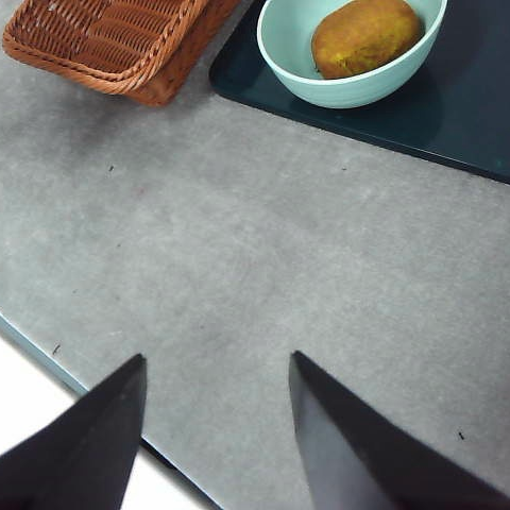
Q: How much more forward travel do the fingers need to be level with the golden oval fruit @ (367, 35)?
A: 23.5 cm.
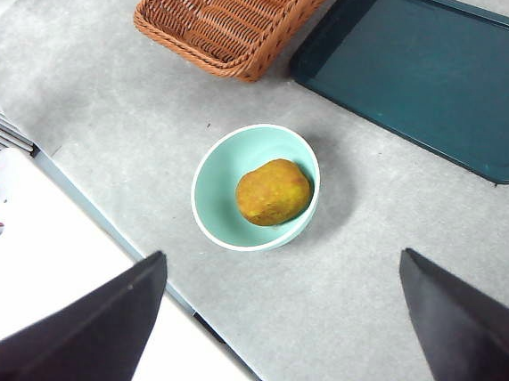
Q: How much more forward travel do the fingers need to be level with the bowl @ (215, 195)?
A: 24.0 cm.
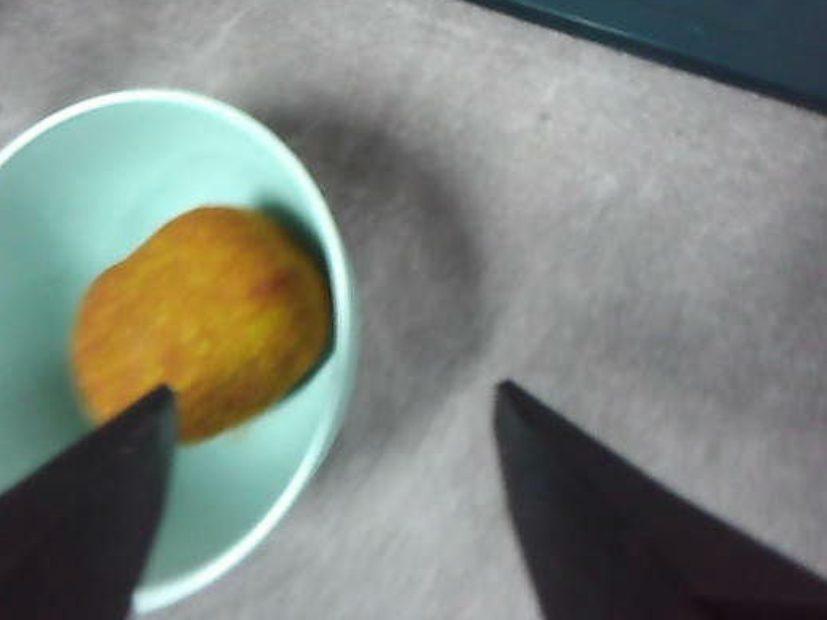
Q: How much more forward travel do the fingers need to be level with the golden oval fruit?
A: 5.3 cm.
